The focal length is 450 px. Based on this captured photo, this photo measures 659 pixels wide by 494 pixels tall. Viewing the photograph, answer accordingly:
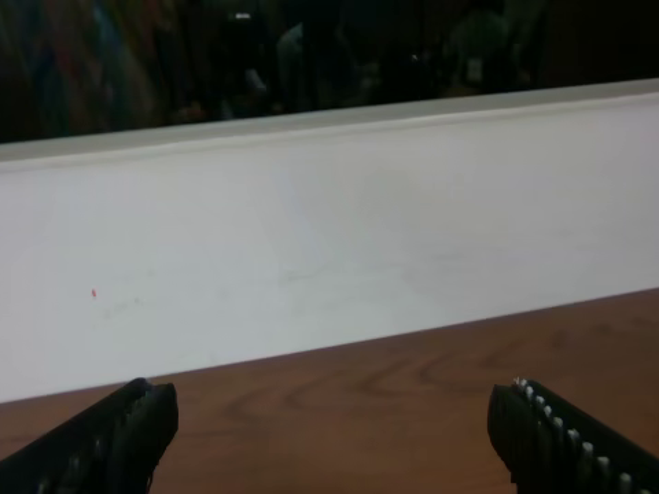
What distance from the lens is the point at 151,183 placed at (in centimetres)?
57.7

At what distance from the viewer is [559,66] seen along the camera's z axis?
2.197 feet

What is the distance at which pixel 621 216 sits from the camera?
0.742 meters

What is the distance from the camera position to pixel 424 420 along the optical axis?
0.603 m

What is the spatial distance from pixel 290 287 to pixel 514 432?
1.967ft

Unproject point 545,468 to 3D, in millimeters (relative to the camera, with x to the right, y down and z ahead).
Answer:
(39, 40, 79)

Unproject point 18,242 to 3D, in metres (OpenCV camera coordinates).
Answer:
(-0.404, -0.006, 0.579)

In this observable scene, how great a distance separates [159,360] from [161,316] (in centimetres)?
8.3

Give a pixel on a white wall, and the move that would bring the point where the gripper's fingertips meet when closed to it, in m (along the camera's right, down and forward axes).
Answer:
(332, 235), offset (0.005, -0.051, 0.560)

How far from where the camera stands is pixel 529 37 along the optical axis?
25.31 inches

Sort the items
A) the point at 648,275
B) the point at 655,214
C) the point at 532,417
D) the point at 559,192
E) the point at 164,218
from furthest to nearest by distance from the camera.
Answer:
1. the point at 648,275
2. the point at 655,214
3. the point at 559,192
4. the point at 164,218
5. the point at 532,417

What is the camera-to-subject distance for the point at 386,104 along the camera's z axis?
64.4 centimetres

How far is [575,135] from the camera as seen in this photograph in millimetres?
658

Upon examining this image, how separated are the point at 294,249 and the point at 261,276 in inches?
2.57

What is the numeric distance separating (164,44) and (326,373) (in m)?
0.513

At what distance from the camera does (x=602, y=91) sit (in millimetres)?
658

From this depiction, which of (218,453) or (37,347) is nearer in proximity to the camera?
(218,453)

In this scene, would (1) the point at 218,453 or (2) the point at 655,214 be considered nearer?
(1) the point at 218,453
